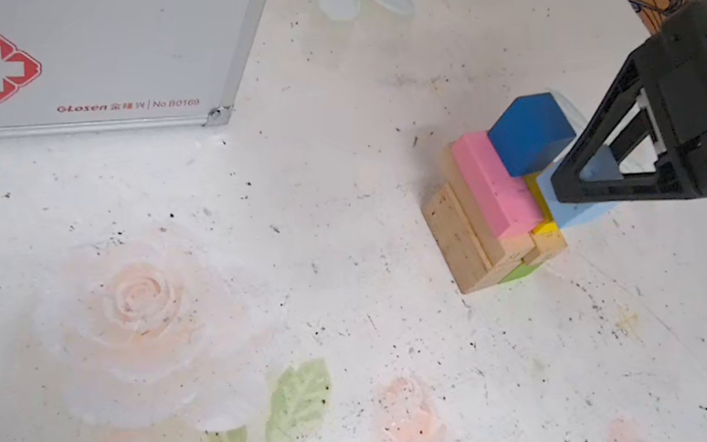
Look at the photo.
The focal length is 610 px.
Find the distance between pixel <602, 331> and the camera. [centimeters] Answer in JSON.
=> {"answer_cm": 42.0}
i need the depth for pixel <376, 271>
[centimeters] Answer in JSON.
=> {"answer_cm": 36.8}
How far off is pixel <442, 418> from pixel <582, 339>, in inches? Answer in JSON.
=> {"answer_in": 5.1}
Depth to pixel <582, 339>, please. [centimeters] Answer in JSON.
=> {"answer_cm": 40.8}
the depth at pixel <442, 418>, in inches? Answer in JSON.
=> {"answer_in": 13.1}
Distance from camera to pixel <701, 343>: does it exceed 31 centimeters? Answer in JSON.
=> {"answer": true}
